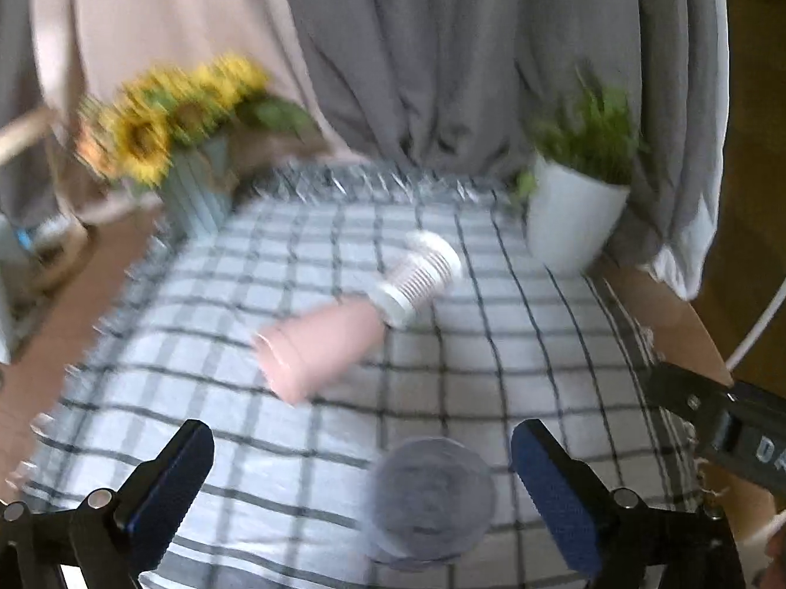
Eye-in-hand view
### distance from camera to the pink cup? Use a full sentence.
Along the camera's viewing axis, the pink cup is 11.4 inches out.

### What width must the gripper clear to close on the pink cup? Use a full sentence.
Width-wise, the pink cup comes in at 2.4 inches.

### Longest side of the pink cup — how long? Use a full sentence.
The actual length of the pink cup is close to 4.7 inches.

